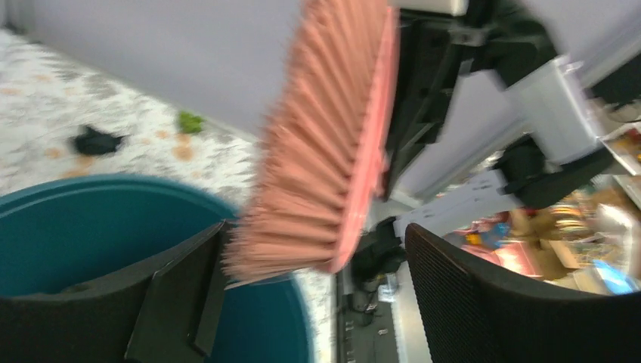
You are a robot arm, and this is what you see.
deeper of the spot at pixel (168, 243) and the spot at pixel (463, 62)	the spot at pixel (168, 243)
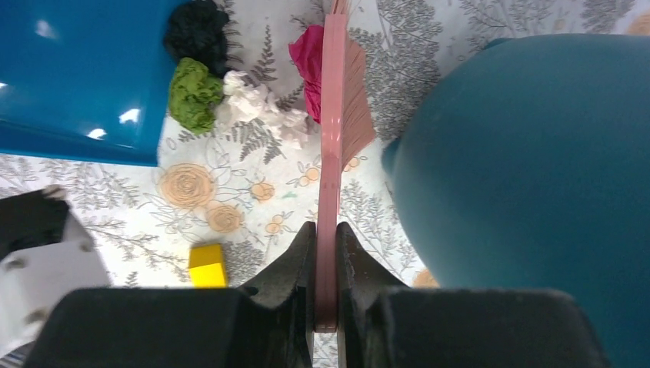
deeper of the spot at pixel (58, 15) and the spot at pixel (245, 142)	the spot at pixel (245, 142)
